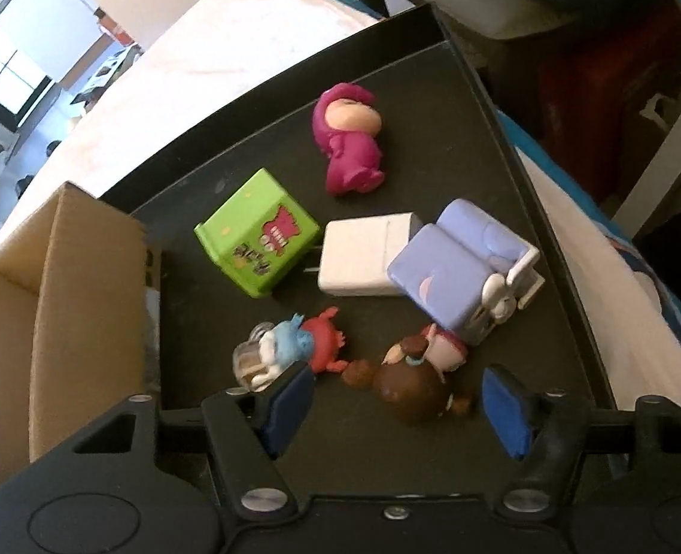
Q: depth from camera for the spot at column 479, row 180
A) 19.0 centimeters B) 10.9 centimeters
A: A) 19.0 centimeters
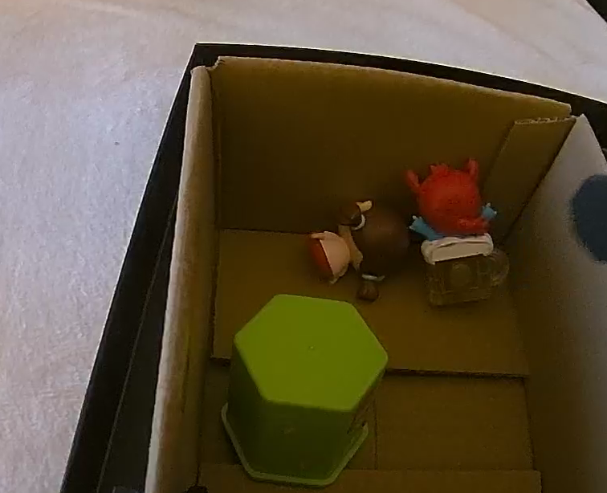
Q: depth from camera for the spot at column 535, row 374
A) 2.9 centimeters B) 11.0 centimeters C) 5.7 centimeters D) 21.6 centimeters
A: D) 21.6 centimeters
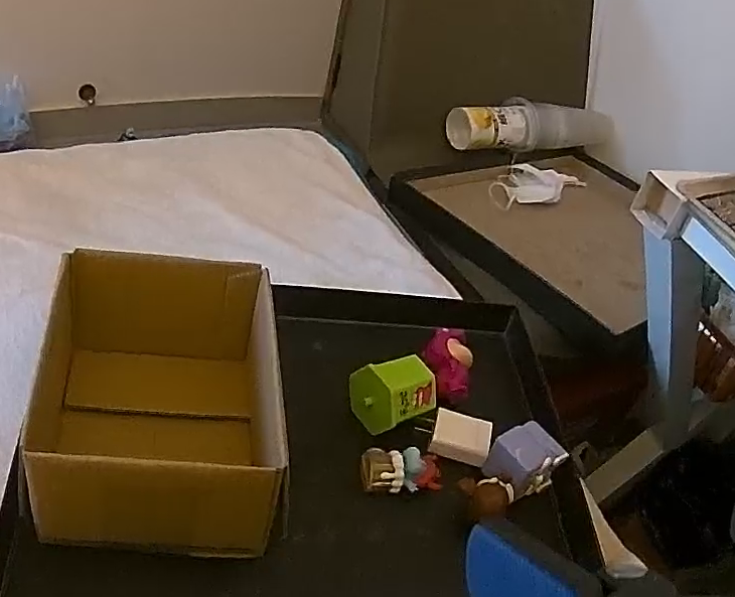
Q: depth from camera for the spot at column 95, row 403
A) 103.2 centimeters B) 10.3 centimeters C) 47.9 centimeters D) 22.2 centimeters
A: C) 47.9 centimeters
